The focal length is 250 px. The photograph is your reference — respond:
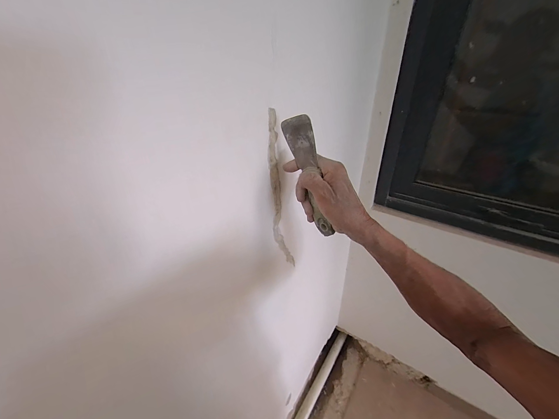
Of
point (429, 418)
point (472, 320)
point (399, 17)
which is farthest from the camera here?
point (429, 418)

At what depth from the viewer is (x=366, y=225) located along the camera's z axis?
1.067ft

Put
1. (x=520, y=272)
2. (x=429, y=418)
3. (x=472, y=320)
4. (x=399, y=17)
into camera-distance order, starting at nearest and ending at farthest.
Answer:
(x=472, y=320)
(x=399, y=17)
(x=520, y=272)
(x=429, y=418)

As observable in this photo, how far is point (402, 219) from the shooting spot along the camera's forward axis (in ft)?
2.71

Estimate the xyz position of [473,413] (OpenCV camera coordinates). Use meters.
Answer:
(0.817, 0.857, 1.030)

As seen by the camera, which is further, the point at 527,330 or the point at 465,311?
the point at 527,330

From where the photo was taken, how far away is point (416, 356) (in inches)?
42.54

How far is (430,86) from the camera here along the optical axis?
0.65 m

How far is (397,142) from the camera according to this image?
0.76 metres

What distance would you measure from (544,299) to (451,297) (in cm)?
68.2

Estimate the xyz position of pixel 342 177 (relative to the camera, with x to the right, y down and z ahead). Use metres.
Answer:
(0.087, -0.044, 0.336)

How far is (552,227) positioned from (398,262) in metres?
0.66

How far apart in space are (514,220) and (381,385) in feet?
3.16

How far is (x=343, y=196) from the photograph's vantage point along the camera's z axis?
32.7 centimetres

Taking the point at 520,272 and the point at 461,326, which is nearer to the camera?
the point at 461,326

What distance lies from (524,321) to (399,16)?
94.1cm

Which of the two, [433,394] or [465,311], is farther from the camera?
[433,394]

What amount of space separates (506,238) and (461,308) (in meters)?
0.57

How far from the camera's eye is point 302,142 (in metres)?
0.34

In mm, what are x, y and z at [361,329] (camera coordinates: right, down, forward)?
(414, 604, 1233)

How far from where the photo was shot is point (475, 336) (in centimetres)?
30.3

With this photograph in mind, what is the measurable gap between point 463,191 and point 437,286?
55.3 cm

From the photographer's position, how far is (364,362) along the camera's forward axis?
128.6 centimetres
